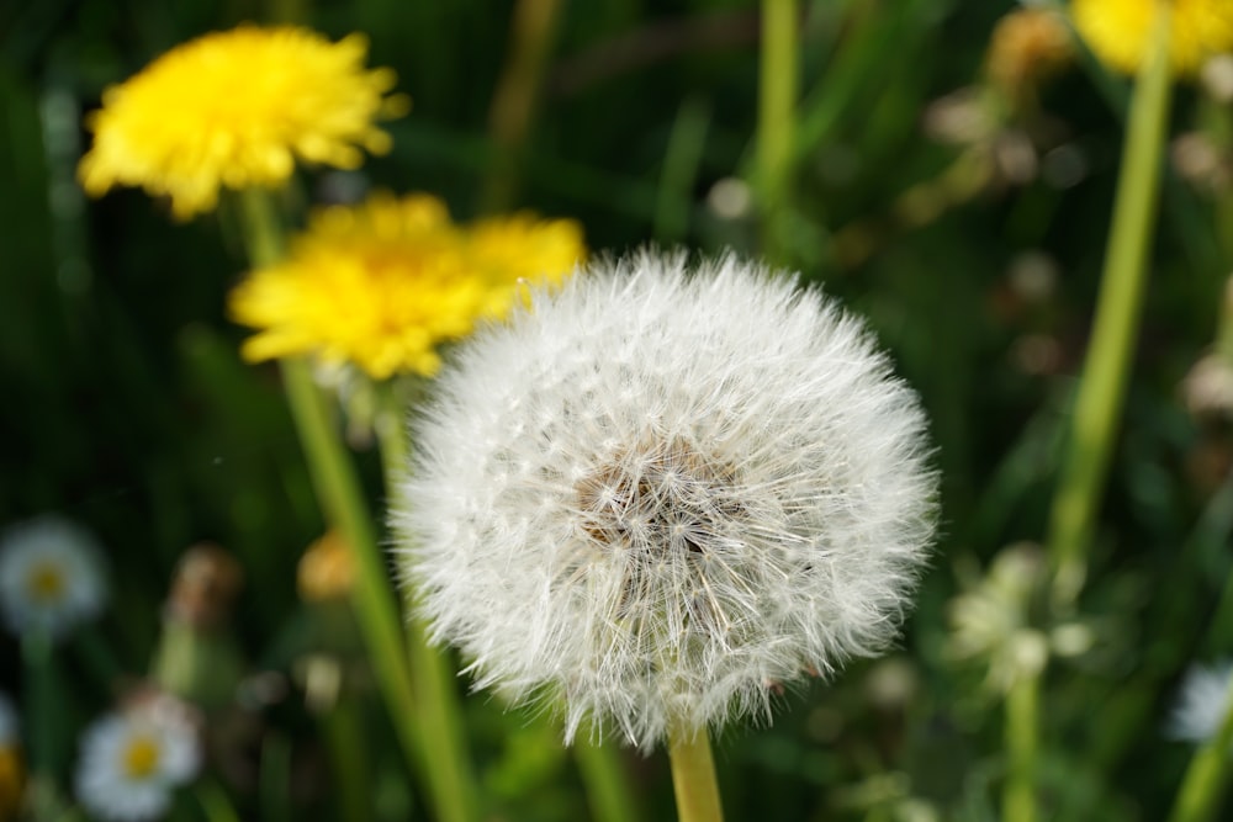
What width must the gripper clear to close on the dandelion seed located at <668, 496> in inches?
1.7 in

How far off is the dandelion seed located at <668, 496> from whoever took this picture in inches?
6.9 in

